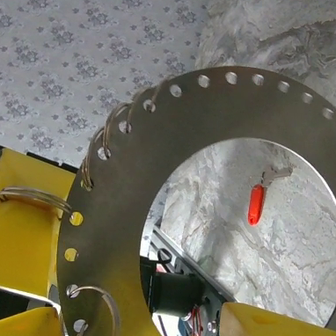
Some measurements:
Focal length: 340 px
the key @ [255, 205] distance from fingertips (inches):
13
